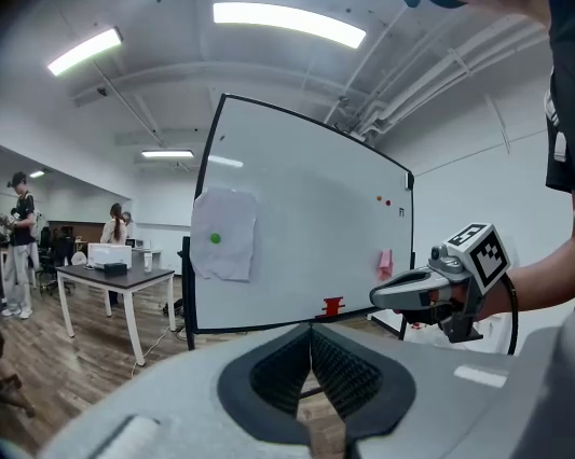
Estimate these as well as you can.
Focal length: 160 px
(1) Looking at this photo, what's the depth of the spot at column 251, row 103?
Solution: Looks like 0.607 m.
(2) In this picture, how far from the camera is the spot at column 412, row 248?
Solution: The spot at column 412, row 248 sits about 0.898 m away.
(3) Would you say the spot at column 329, row 212 or the spot at column 385, row 175 is farther from the camera?
Solution: Probably the spot at column 385, row 175.
(4) Using depth, how far is the spot at column 297, row 219 from the spot at column 251, row 103?
Solution: My estimate is 0.530 m.
(5) Find the distance between the spot at column 399, row 212 and the camera.
Solution: Estimated at 0.868 m.
(6) For this image, determine the depth of the spot at column 293, row 108.
Solution: 2.386 m from the camera.
(7) Could you estimate how far the spot at column 297, row 219 is from the camera?
Solution: It's roughly 0.639 m from the lens.
(8) what's the real distance the spot at column 293, row 108 to the spot at column 329, row 212
Solution: Around 2.571 m.
